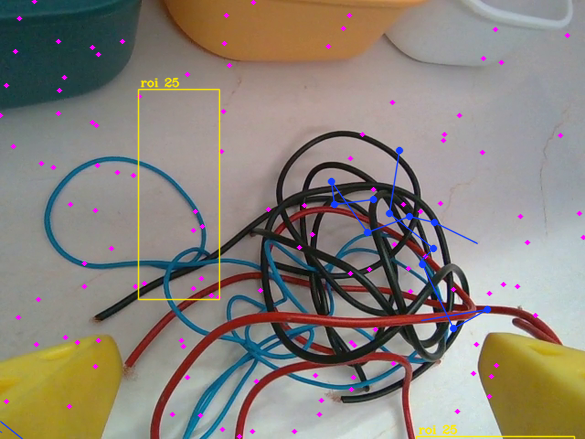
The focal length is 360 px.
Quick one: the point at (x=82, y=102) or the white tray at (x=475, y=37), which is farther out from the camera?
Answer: the white tray at (x=475, y=37)
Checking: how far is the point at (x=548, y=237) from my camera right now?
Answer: about 287 mm
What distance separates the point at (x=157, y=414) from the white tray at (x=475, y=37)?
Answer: about 296 mm
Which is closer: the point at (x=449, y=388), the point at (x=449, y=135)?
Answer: the point at (x=449, y=388)
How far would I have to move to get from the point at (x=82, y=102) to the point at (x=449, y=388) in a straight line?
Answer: about 243 mm
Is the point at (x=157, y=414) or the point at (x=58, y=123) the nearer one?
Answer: the point at (x=157, y=414)
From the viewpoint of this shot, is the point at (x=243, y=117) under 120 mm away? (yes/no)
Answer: no
